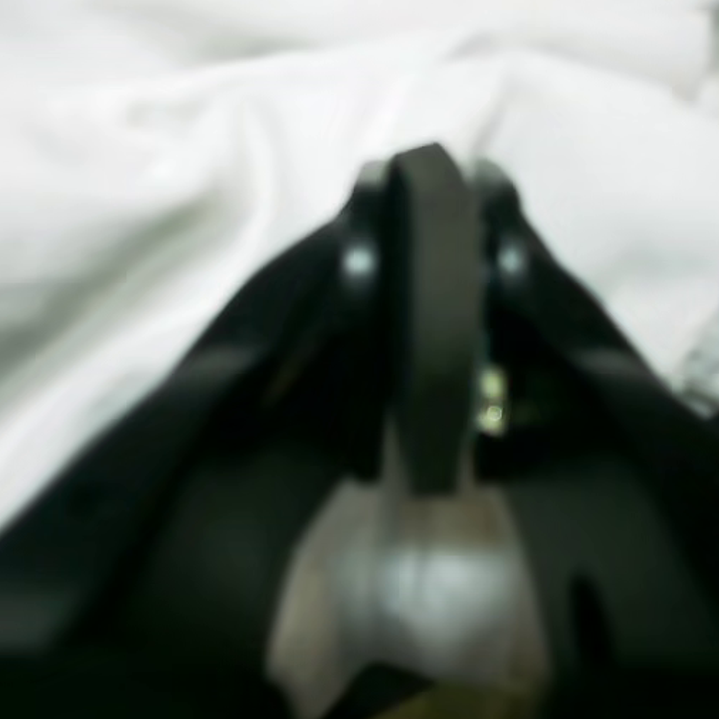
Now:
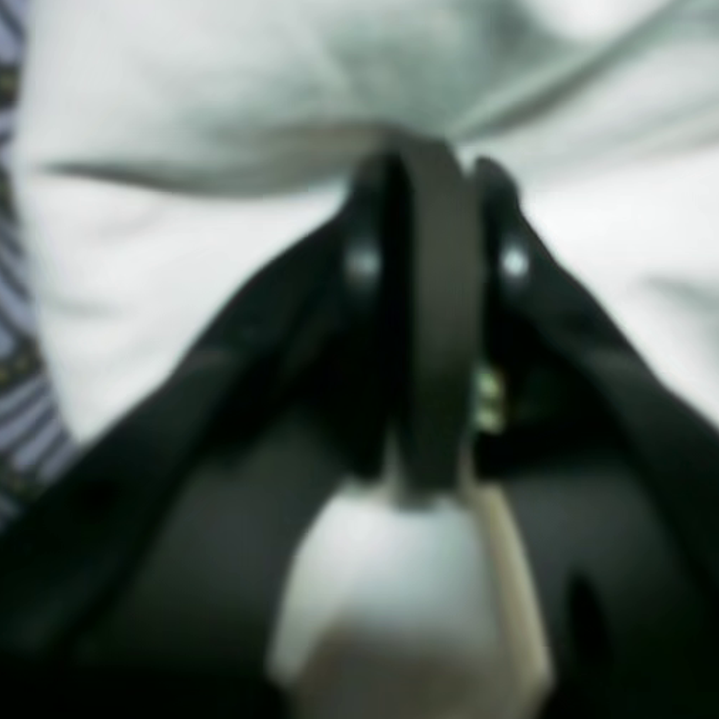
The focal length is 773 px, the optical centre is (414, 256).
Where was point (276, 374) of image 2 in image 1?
on the gripper
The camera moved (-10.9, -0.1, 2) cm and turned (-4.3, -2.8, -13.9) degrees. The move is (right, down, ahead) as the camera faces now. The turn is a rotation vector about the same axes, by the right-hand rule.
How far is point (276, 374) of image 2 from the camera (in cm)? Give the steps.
Same point in image 1: it moves with the camera, so can't triangulate
Estimated depth ≈ 8.5 cm
